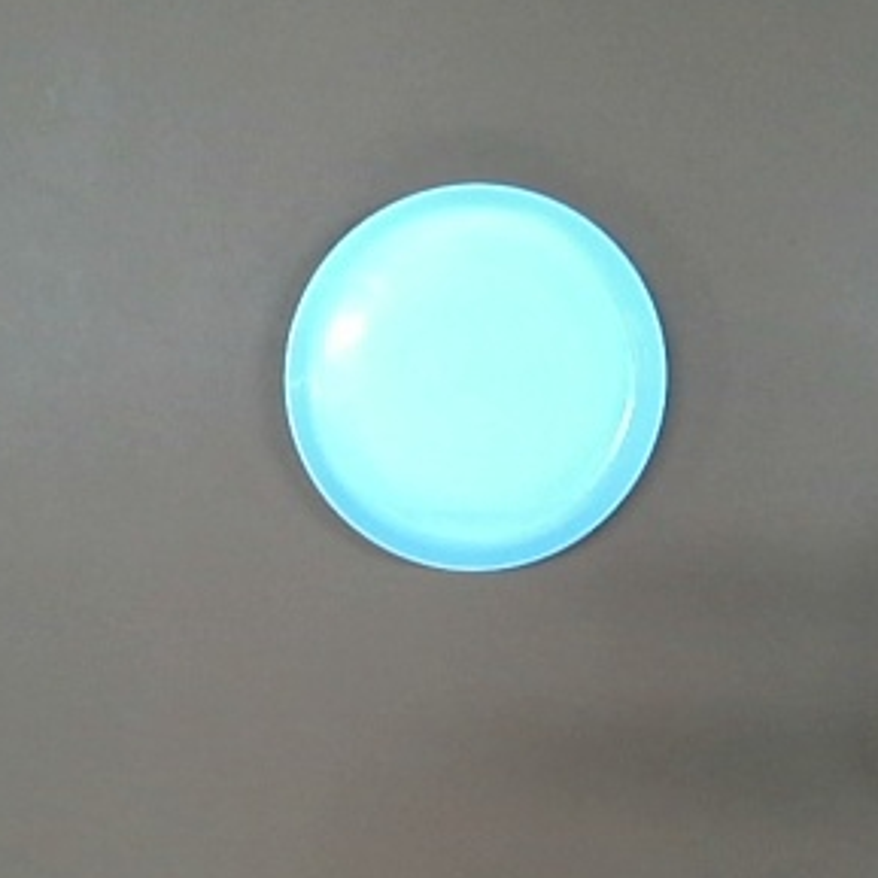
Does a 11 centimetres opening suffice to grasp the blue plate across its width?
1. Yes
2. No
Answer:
2. No
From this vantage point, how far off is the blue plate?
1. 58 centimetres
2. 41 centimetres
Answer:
1. 58 centimetres
